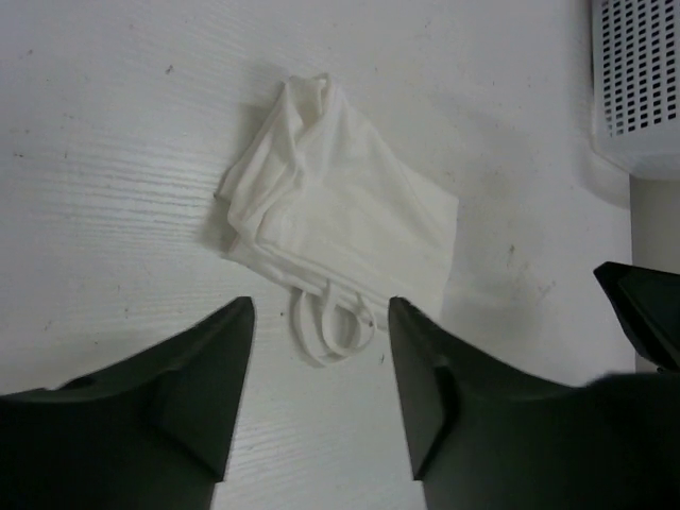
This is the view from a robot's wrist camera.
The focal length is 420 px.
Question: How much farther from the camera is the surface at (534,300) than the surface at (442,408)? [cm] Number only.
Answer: 35.1

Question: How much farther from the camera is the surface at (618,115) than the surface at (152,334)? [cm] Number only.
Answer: 32.3

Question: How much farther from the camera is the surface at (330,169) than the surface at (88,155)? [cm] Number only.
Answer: 7.4

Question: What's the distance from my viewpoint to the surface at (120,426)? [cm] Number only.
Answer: 6.0

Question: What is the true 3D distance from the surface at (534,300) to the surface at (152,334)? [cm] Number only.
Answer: 37.9

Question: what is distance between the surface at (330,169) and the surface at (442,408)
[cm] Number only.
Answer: 19.3

